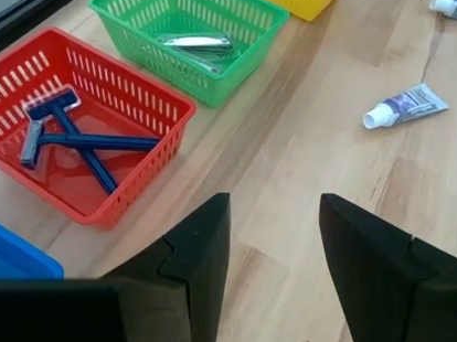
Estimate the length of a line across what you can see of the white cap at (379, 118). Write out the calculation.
Physical span ≈ 2.6 cm
Edge pixels: (367, 127), (391, 110)
Apparent span = √((391 − 367)² + (127 − 110)²) = 29 px
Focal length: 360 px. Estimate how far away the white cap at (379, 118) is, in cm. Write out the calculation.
Depth = focal length × physical span ÷ apparent span = 360 × 2.6 ÷ 29 = 32.3 cm
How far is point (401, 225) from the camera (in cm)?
28.6
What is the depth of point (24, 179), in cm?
21.7
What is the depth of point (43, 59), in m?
0.296
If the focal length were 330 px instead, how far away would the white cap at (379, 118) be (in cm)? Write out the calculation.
Depth = focal length × physical span ÷ apparent span = 330 × 2.6 ÷ 29 = 29.6 cm
